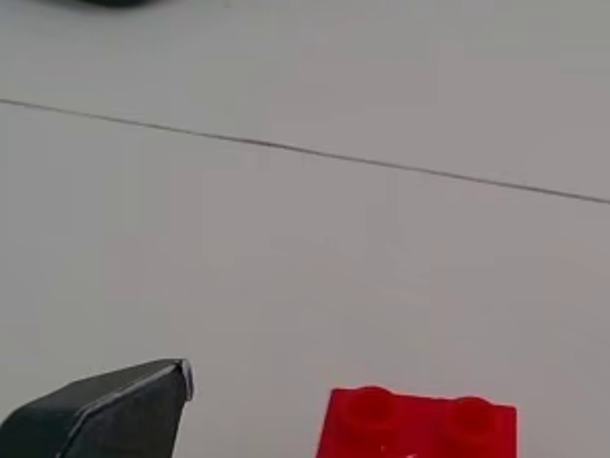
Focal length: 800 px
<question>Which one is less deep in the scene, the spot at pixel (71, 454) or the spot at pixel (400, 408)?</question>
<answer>That's the spot at pixel (71, 454).</answer>
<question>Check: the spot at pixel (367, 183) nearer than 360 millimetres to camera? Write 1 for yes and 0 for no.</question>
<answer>1</answer>
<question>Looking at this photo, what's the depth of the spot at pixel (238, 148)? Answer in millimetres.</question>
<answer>Estimated at 267 millimetres.</answer>
